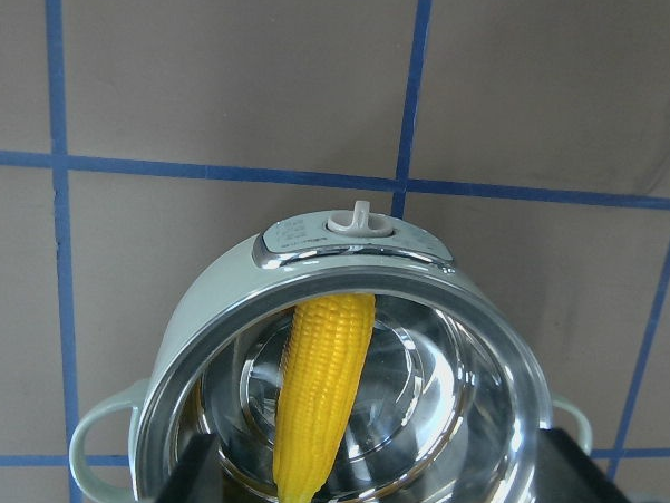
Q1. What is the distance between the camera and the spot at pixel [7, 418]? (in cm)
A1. Around 39.8 cm.

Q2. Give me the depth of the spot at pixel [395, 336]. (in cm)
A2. It's 37.6 cm away.

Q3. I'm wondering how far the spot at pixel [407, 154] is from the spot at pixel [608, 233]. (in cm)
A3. I'd say 18.3 cm.

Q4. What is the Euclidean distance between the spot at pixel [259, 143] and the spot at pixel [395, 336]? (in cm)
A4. approx 17.0 cm

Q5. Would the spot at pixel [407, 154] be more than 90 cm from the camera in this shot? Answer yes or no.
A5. No

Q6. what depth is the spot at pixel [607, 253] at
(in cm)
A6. The depth is 42.5 cm.

